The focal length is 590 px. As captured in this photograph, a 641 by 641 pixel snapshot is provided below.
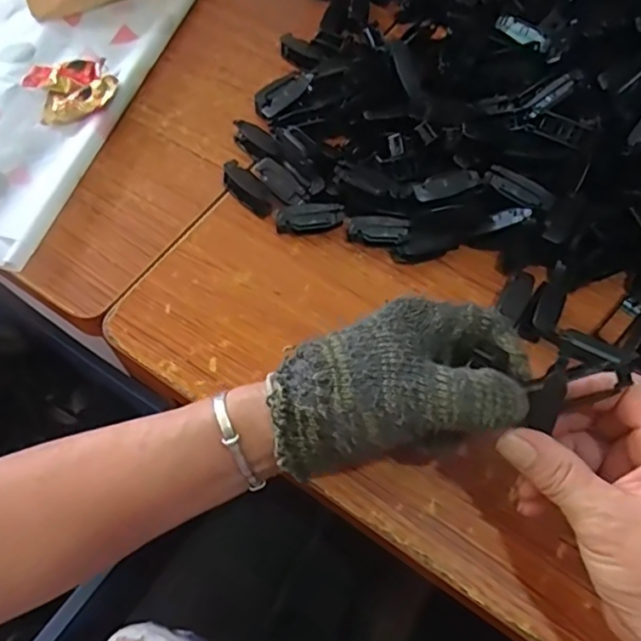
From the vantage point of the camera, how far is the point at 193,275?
0.412 metres

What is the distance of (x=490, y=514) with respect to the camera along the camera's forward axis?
339 mm

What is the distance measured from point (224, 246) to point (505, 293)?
0.200m

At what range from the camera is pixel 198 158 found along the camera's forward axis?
18.27 inches

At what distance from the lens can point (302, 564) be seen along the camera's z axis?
440 mm

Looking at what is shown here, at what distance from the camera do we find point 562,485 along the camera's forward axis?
26.8cm

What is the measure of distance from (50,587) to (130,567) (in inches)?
12.09

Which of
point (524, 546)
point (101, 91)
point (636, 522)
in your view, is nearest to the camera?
point (636, 522)

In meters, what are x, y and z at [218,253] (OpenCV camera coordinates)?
(-0.073, -0.048, 0.421)

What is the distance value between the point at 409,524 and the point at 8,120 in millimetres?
433

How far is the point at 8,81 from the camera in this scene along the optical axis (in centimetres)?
49.0

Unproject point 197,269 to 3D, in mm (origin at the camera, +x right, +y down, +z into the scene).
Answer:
(-87, -36, 414)

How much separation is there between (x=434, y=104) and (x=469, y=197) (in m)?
0.075

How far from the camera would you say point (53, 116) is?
470 mm

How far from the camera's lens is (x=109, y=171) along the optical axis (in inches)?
17.86

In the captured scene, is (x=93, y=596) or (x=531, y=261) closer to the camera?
(x=531, y=261)

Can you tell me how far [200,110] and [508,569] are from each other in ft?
1.347

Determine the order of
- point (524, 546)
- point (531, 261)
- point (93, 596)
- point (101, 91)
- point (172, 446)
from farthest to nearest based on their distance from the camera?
point (93, 596)
point (101, 91)
point (531, 261)
point (524, 546)
point (172, 446)

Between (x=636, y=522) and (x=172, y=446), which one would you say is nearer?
(x=636, y=522)

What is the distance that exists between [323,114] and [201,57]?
0.140 metres

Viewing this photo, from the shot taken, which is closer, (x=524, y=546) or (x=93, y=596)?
(x=524, y=546)

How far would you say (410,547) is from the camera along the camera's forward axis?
331 mm

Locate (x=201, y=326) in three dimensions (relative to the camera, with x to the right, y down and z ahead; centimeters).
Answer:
(-8.0, 0.4, 39.3)
